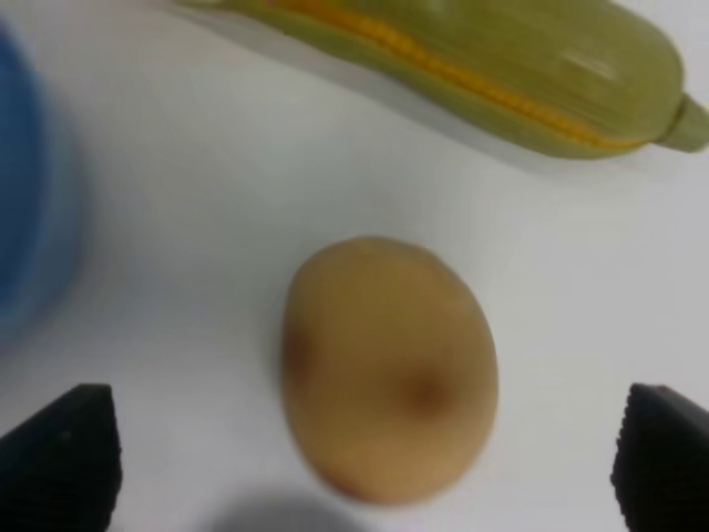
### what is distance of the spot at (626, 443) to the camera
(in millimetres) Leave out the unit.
118

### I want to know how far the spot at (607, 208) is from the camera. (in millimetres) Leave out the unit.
234

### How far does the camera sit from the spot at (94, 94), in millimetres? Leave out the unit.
212

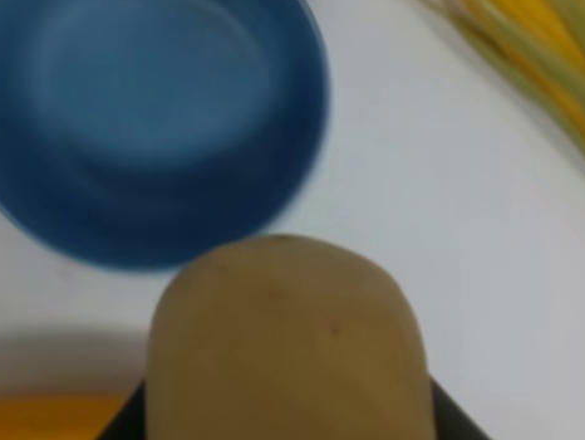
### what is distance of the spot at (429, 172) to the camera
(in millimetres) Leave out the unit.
300

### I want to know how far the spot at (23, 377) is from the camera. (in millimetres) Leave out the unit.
297

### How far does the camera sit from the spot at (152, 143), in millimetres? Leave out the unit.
278

